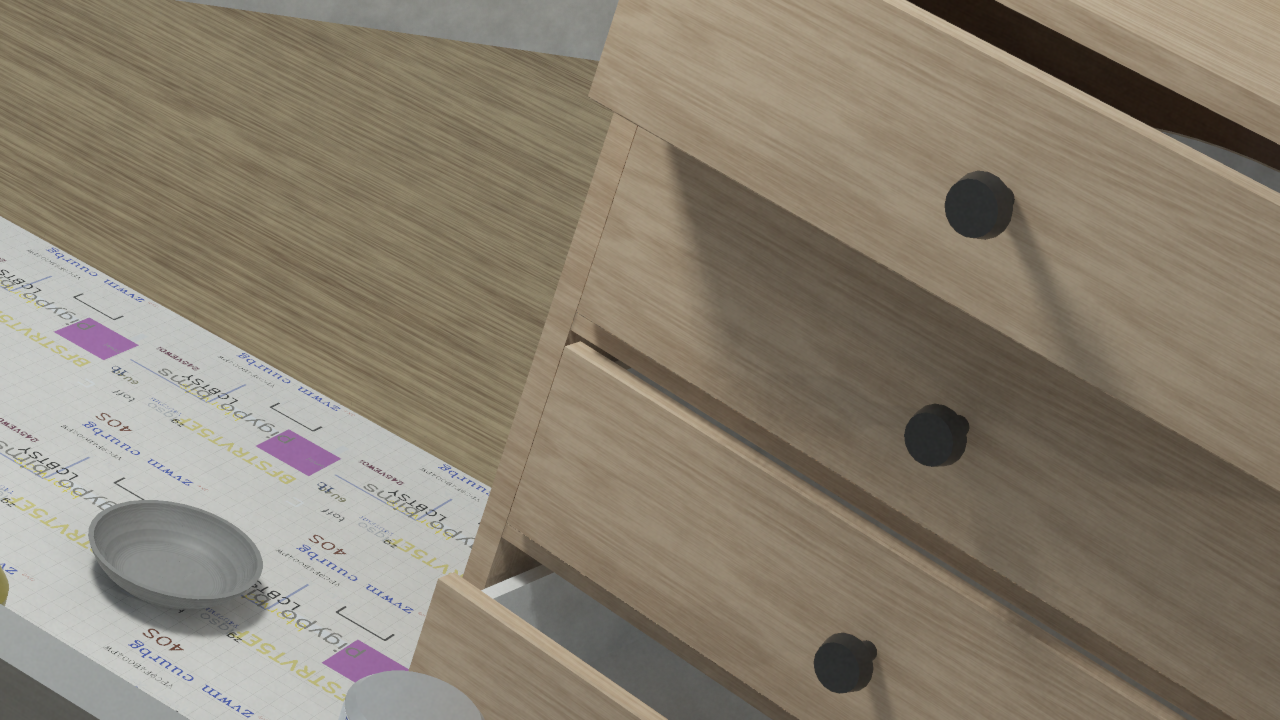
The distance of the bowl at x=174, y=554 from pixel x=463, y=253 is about 2.12 metres.
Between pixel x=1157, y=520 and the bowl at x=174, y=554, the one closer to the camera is pixel x=1157, y=520.
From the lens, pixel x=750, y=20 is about 1.15 metres away.
